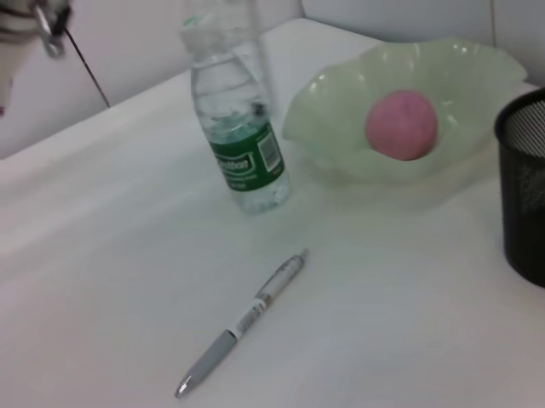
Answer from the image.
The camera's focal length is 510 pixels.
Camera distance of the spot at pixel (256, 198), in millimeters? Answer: I'd estimate 479 mm.
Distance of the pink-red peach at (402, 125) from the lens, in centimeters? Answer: 45.1 cm, roughly.
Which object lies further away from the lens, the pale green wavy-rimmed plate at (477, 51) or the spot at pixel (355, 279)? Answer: The pale green wavy-rimmed plate at (477, 51) is the farther one.
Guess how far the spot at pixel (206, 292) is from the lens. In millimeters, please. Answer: It's 425 mm away.
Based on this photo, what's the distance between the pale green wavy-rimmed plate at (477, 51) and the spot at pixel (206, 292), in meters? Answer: Approximately 0.346 m.
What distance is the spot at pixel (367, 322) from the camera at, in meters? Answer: Around 0.355 m.
